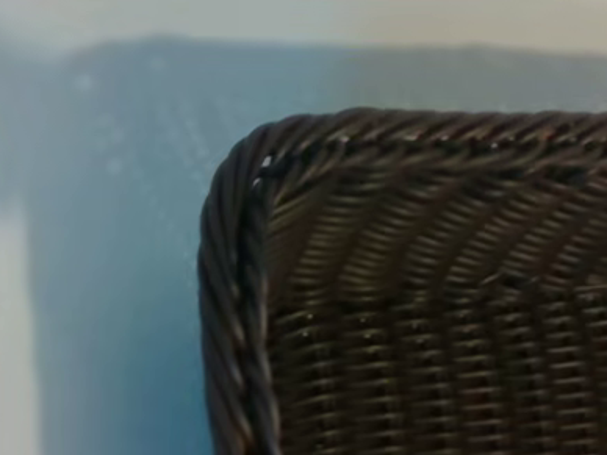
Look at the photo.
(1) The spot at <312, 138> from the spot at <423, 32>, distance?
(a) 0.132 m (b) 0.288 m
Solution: a
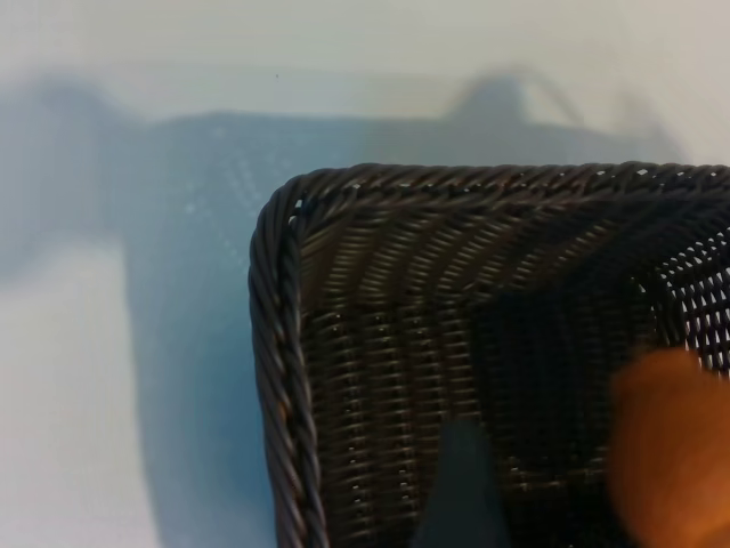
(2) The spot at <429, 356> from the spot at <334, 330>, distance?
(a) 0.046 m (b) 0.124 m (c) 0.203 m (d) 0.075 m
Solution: a
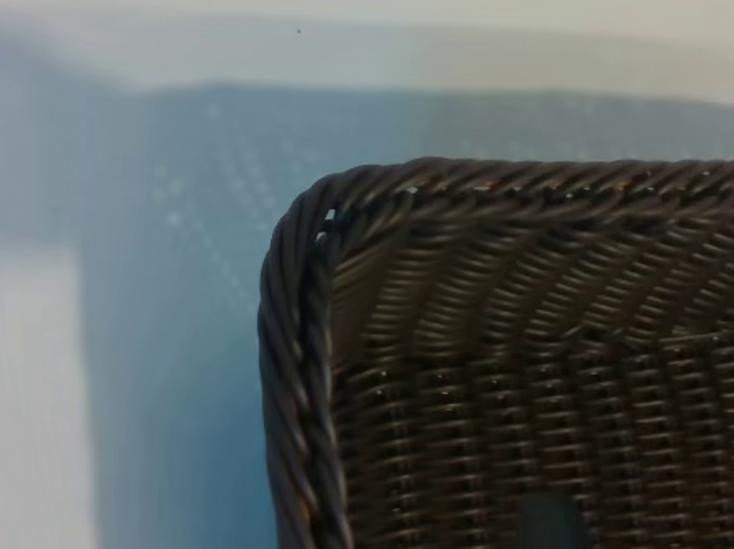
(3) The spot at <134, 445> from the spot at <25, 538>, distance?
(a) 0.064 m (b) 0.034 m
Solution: b
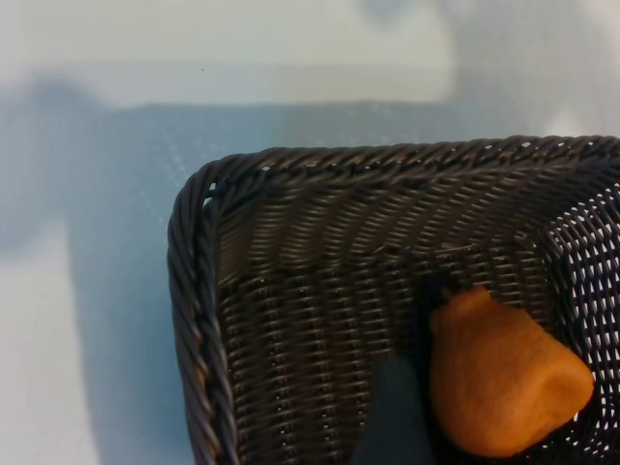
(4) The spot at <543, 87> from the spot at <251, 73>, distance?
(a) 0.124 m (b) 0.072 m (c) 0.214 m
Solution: c
